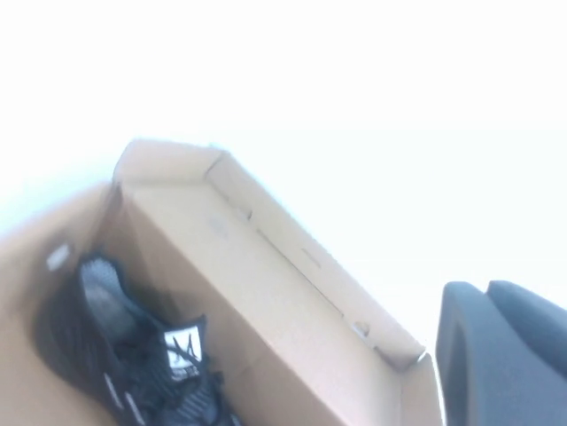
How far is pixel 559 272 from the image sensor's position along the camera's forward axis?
1.621ft

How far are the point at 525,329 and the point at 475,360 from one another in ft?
0.061

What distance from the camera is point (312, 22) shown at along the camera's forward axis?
0.530m

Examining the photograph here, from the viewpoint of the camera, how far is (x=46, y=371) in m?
0.420

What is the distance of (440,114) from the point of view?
49.4cm

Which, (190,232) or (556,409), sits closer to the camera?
(556,409)

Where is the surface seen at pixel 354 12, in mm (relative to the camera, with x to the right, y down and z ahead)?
(73, -190, 496)

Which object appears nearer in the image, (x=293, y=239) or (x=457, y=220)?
(x=457, y=220)

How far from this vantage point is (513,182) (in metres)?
0.479

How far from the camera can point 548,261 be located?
49.5 centimetres

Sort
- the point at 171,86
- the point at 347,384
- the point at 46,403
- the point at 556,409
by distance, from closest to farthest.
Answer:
the point at 556,409 < the point at 46,403 < the point at 347,384 < the point at 171,86

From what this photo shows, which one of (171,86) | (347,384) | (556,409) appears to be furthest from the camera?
(171,86)

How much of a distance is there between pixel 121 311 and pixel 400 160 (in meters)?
0.304

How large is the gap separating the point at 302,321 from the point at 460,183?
0.657 feet

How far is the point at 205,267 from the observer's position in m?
0.447

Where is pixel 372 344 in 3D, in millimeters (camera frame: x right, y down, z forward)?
(108, 141, 598)

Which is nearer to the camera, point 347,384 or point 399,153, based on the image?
point 347,384

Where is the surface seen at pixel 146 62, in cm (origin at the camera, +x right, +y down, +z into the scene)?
(-17.3, -20.9, 71.8)

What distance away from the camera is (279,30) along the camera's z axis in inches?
22.04

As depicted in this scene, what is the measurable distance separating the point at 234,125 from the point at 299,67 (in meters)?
0.136

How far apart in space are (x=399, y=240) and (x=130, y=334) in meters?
0.308

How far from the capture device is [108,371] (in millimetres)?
415

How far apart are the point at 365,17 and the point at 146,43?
0.330 m
